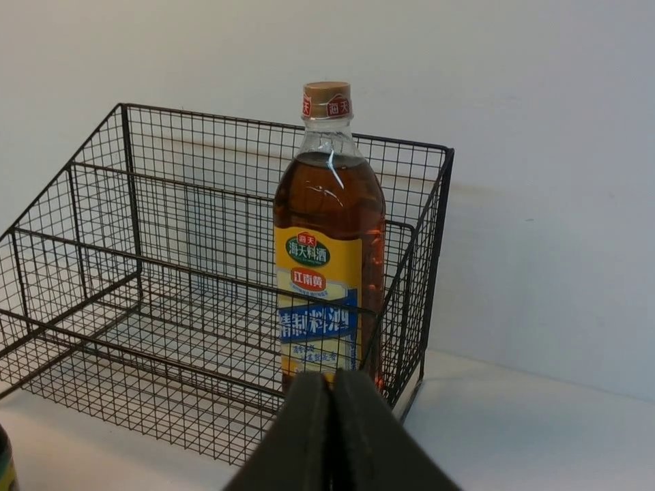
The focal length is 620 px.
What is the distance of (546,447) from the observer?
55.0 cm

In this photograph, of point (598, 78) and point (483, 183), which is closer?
point (598, 78)

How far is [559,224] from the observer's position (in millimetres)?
584

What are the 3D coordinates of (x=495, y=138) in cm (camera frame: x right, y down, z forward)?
(15.4, -9.8, 57.7)

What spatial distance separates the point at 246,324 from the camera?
2.301ft

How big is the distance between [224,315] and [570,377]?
38.5 cm

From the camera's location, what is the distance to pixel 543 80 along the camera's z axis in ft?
1.781

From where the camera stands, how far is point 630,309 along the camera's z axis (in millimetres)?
587

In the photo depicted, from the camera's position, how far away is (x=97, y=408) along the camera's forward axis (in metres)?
0.579

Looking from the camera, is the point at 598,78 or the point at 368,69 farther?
the point at 368,69

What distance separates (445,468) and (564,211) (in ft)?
0.837

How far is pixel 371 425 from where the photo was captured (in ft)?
0.301

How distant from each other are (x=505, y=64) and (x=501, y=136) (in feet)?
0.206

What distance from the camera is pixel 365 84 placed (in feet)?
1.982

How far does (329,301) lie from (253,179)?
10.22 inches

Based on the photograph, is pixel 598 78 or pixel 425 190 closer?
pixel 598 78

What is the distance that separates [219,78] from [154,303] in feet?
0.953

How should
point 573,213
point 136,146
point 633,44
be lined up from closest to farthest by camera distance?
point 633,44, point 573,213, point 136,146

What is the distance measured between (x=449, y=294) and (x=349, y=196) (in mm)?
253

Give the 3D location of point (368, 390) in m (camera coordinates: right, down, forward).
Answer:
(0.007, 0.025, 0.104)

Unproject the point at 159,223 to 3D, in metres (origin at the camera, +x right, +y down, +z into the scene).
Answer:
(-0.204, -0.027, 0.748)

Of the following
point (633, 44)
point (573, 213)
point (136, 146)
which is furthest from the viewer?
point (136, 146)

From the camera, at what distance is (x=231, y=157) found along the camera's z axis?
2.252 feet
